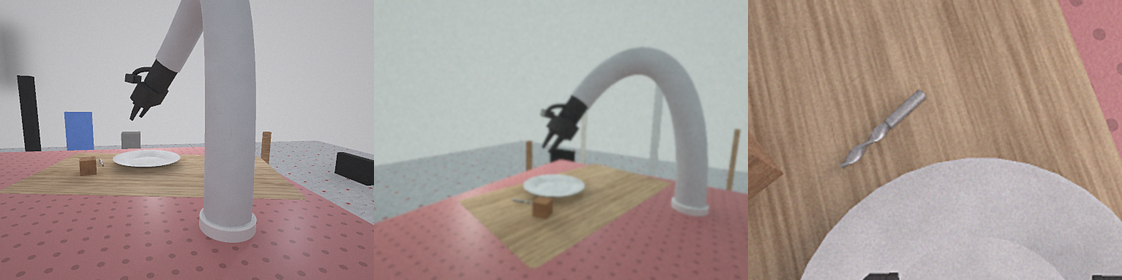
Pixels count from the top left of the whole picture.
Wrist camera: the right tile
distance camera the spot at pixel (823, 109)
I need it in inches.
About 10.4 in.

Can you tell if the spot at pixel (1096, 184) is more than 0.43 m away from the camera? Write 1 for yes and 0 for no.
0

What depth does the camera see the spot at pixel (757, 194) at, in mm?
It's about 249 mm away.

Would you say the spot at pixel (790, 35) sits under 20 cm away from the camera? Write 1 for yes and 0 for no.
0

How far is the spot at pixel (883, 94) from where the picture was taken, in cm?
The camera is 26.6 cm from the spot at pixel (883, 94).

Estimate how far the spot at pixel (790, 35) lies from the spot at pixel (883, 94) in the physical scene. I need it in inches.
Straight line: 2.9 in.

